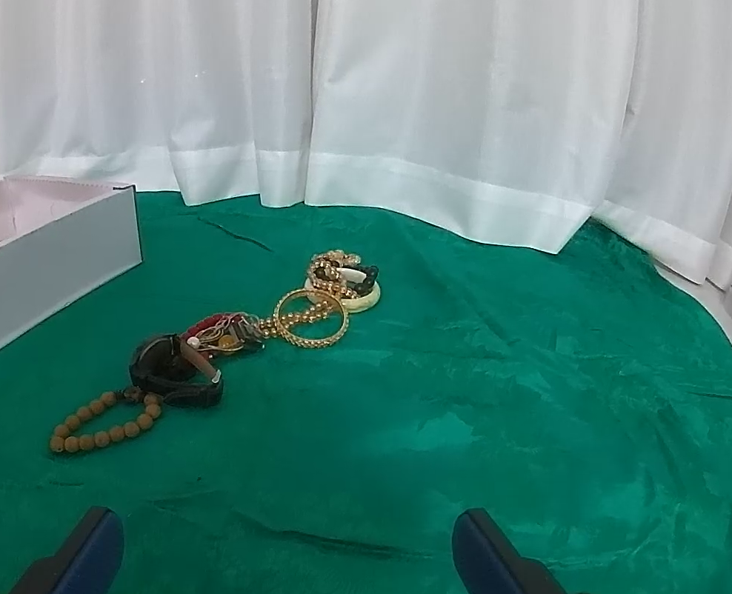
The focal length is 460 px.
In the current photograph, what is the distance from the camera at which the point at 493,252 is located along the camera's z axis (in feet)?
2.091

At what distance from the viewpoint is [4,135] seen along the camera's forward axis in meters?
0.613

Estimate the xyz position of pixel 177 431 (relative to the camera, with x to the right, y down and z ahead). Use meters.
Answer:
(-0.128, 0.090, 0.282)

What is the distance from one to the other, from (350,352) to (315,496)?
0.153 m

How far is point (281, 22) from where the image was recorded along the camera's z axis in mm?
579

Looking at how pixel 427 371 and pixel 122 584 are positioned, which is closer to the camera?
pixel 122 584

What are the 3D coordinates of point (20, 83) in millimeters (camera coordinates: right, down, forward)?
(-593, -437, 591)

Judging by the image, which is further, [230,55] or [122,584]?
[230,55]

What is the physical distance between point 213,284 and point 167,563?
0.326 m

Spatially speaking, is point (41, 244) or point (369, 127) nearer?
point (41, 244)

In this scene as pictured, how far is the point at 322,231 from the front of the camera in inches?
24.49

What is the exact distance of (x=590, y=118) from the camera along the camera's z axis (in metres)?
0.602

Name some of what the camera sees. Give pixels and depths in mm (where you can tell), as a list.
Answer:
- gold bangle (314, 316)
- brown bead bracelet (106, 421)
- black watch (173, 369): 322 mm

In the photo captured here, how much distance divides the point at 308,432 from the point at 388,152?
50.9cm

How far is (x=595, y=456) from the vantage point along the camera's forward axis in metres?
0.307

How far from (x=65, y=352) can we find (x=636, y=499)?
0.489 meters

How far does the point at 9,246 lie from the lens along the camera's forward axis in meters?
0.320

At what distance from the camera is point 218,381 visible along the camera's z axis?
31.1cm
